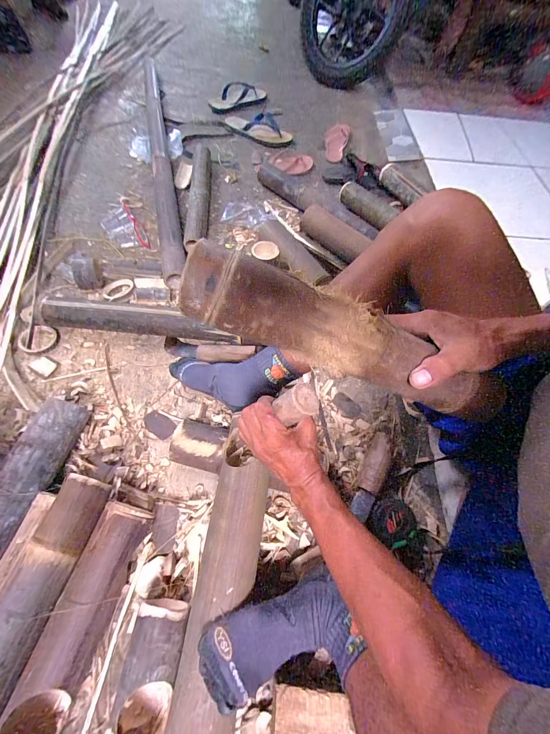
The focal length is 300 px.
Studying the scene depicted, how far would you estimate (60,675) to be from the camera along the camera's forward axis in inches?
14.07

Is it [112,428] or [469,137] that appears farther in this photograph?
[469,137]

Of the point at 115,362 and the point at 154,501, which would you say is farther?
the point at 115,362

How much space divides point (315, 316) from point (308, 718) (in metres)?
0.511

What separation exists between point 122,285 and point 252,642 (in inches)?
29.75

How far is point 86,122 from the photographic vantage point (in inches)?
43.16

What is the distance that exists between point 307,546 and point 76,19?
98.75 inches

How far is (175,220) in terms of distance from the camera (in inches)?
33.01

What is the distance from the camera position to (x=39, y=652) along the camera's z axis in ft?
1.144

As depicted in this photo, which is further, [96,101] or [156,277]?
[96,101]

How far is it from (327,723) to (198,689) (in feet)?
0.593

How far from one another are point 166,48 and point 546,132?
1.789 meters

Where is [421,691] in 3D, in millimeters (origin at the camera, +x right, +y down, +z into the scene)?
(114, 251, 230)

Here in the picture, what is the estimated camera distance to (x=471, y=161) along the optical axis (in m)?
1.053

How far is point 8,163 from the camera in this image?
36.04 inches

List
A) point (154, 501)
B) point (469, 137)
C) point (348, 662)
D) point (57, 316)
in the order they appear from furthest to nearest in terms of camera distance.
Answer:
point (469, 137) > point (57, 316) > point (154, 501) > point (348, 662)

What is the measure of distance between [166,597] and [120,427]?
0.967 feet

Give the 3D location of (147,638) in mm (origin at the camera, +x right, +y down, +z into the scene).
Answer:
(-166, 353, 384)

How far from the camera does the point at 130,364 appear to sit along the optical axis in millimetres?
645

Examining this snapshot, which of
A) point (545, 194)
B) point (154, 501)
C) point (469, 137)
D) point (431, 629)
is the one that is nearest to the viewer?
point (431, 629)

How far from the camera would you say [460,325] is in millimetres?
301

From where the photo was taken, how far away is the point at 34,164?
94.2cm

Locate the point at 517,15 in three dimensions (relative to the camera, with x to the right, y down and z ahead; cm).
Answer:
(113.3, -164.0, 138.0)
